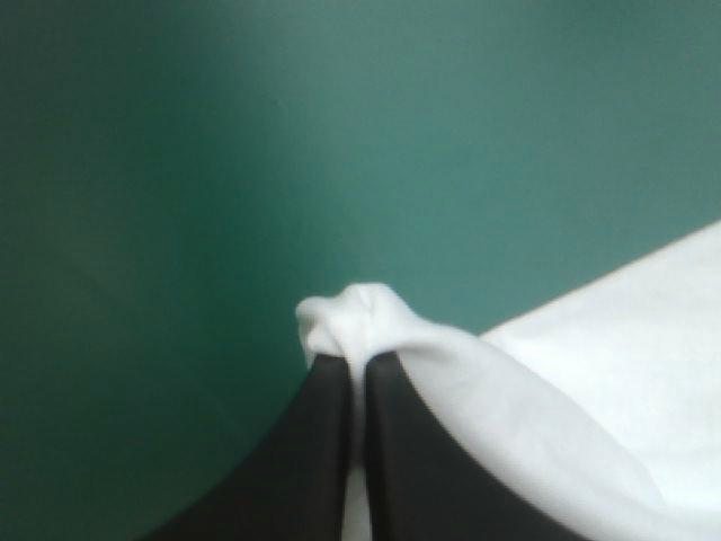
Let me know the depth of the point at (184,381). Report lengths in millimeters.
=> 219 mm
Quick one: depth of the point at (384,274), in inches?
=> 8.8 in
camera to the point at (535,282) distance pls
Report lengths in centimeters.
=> 21.5 cm
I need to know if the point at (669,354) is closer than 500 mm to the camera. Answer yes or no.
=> yes
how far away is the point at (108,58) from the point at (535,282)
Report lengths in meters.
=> 0.221 m
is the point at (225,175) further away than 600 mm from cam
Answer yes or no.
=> no
